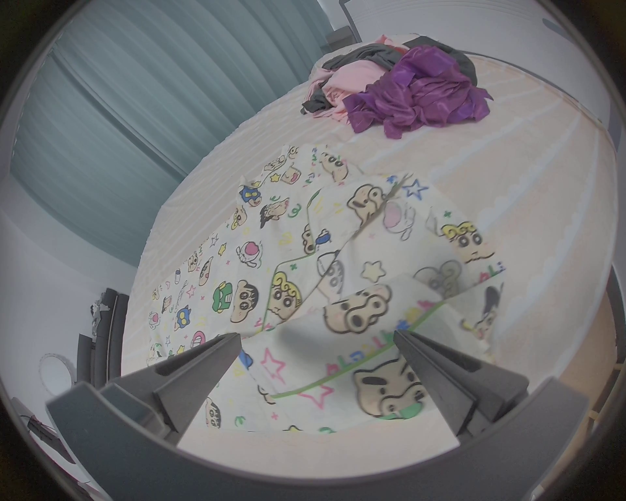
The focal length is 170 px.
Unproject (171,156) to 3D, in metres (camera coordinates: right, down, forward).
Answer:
(-1.176, -0.788, 1.025)

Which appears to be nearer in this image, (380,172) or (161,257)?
(380,172)

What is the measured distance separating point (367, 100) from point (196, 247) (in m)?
0.45

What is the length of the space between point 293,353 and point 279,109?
0.87 metres

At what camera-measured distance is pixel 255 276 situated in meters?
0.21

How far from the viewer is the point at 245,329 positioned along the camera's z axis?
174 mm

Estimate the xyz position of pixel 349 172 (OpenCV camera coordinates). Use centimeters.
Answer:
(4.5, -9.4, 18.9)

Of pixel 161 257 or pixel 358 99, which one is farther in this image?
pixel 161 257

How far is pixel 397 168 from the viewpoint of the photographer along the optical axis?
184 millimetres

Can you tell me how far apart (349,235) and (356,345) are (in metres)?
0.10

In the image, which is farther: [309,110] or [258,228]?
[309,110]

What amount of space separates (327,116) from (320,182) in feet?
0.88

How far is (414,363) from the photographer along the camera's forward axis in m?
0.06

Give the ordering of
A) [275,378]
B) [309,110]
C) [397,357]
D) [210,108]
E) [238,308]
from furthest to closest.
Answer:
[210,108] > [309,110] > [238,308] > [275,378] > [397,357]

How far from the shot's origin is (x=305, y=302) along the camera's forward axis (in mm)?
166

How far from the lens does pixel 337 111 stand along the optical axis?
28.9 cm

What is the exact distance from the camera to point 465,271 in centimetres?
10.3

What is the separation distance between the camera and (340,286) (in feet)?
0.51

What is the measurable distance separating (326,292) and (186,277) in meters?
0.33

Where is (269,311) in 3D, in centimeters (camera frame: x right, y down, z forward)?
(-4.4, 6.2, 16.3)

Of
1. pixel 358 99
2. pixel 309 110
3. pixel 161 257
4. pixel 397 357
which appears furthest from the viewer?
pixel 161 257

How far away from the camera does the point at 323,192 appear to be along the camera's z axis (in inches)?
7.34

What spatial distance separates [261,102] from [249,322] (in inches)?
59.91
